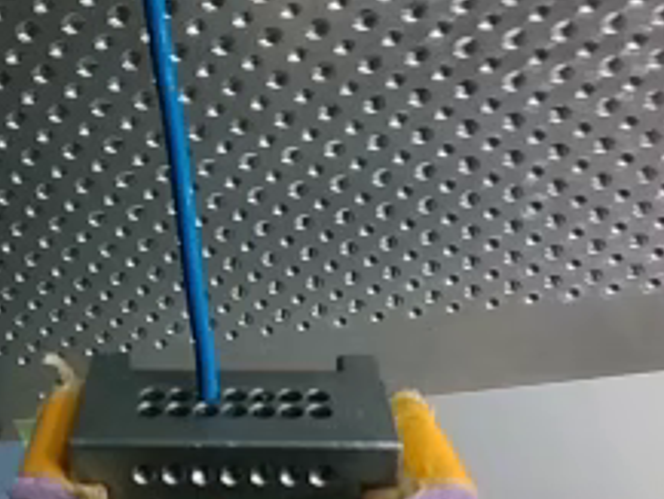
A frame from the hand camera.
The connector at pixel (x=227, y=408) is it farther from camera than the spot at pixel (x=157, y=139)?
no
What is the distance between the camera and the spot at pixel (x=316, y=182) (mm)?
About 442 millimetres from the camera.
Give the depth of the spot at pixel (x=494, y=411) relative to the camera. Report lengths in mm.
618 millimetres or so.
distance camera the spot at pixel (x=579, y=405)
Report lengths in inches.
Looks like 24.6 inches.
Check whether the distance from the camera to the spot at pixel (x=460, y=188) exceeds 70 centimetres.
no
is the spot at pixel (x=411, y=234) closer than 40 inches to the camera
yes
